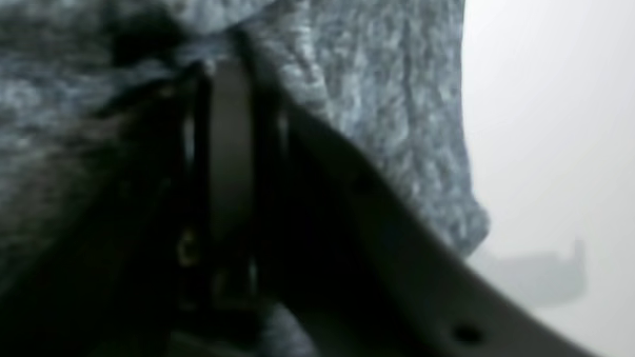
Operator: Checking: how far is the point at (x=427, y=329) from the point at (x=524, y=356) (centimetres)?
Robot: Around 1 centimetre.
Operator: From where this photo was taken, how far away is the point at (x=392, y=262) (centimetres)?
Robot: Around 7 centimetres.
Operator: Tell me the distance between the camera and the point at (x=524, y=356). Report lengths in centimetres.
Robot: Around 6 centimetres.
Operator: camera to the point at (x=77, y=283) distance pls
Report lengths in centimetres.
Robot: Around 6 centimetres.
